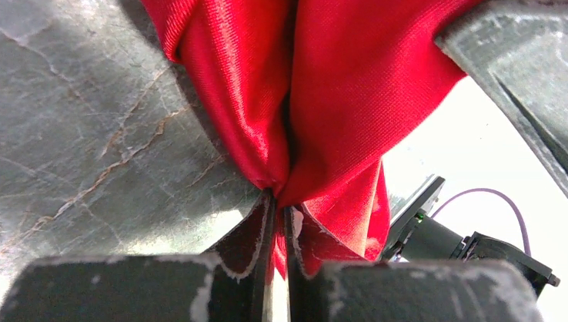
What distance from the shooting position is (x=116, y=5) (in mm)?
69

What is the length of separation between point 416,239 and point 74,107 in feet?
1.333

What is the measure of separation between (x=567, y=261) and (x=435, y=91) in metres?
0.715

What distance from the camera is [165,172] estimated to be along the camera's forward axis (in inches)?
3.99

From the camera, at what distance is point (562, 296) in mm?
331

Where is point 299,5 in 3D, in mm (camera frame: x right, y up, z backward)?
(4, 43, -91)

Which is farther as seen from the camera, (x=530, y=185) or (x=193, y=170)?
(x=530, y=185)

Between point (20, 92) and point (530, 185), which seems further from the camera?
point (530, 185)

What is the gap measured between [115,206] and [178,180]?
0.066ft

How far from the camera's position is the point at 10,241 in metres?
0.077

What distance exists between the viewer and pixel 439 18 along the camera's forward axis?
7.1 centimetres

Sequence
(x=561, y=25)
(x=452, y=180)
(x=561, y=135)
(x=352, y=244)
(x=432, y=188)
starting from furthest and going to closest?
(x=452, y=180) > (x=432, y=188) > (x=352, y=244) > (x=561, y=135) > (x=561, y=25)

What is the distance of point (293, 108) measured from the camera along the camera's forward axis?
0.109 metres

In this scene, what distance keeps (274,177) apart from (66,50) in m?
0.073

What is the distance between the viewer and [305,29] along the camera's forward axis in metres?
0.091

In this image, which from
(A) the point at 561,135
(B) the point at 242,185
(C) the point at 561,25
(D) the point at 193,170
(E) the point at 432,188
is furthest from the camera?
(E) the point at 432,188

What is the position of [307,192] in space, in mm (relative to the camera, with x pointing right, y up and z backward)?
(8, -11, -116)

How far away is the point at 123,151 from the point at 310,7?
63 mm

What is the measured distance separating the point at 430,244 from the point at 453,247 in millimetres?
25

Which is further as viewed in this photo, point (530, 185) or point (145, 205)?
point (530, 185)

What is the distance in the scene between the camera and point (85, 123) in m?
0.077

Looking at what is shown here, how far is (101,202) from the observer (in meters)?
0.090

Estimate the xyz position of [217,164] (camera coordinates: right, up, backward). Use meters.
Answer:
(-0.023, -0.001, -0.117)
